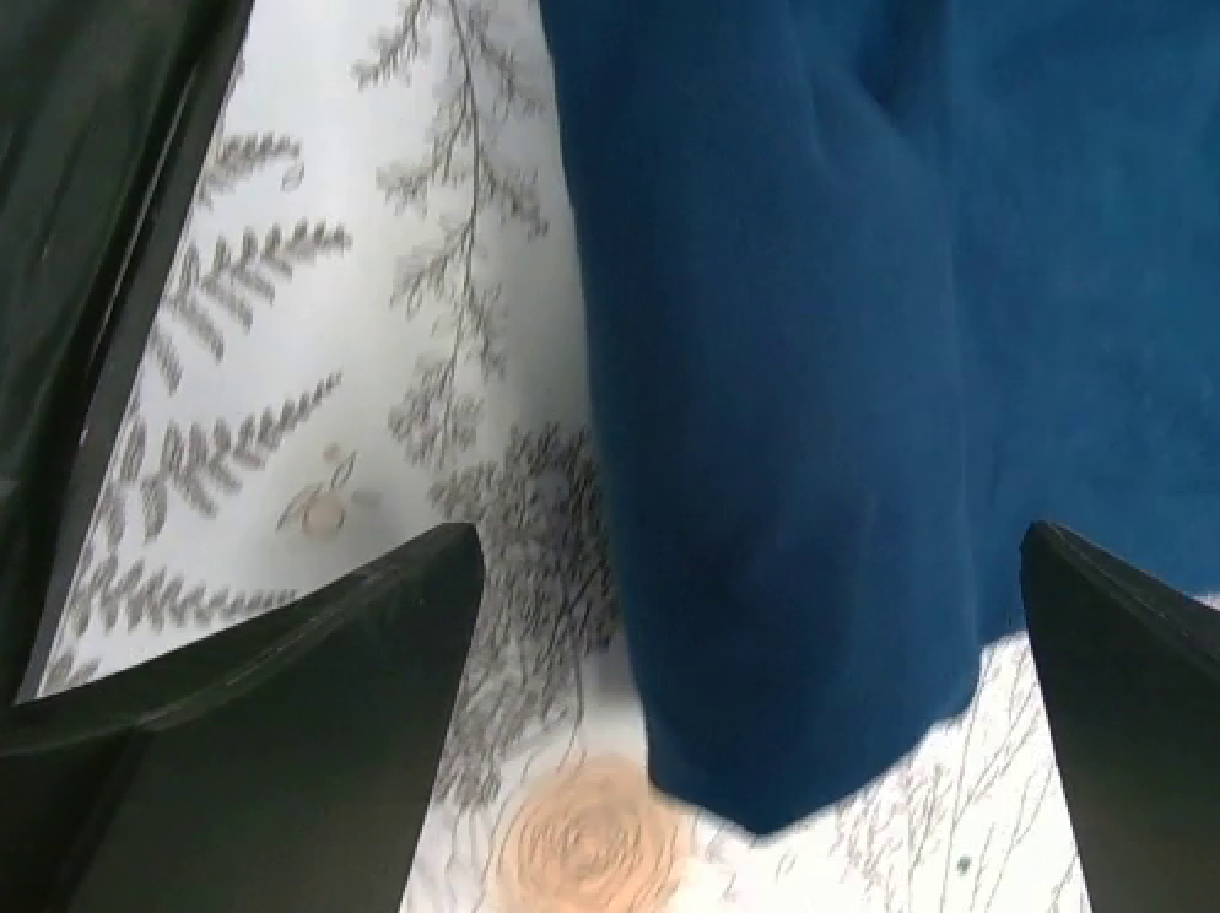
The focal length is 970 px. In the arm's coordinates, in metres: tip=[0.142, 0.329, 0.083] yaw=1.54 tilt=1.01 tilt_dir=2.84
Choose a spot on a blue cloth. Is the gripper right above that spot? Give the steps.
Blue cloth: pixel (889, 217)
Spot straight below the gripper: (741, 546)
Offset right in the image ≈ 0.023 m
Offset up in the image ≈ 0.054 m
Image right, in the arm's axes = (cos(yaw), sin(yaw)) = (cos(1.54), sin(1.54)) = (0.031, 1.000)
Image up, in the arm's axes = (-sin(yaw), cos(yaw)) = (-1.000, 0.031)
Move = offset right × image right + offset up × image up = 0.023 × (0.031, 1.000) + 0.054 × (-1.000, 0.031) = (-0.053, 0.025) m
Target = tip + move = (0.142, 0.329) + (-0.053, 0.025) = (0.089, 0.354) m
Distance to move = √((-0.053)² + 0.025²) = 0.059 m
Lined up (within 0.02 m)? 0.059 ≥ 0.02, so no
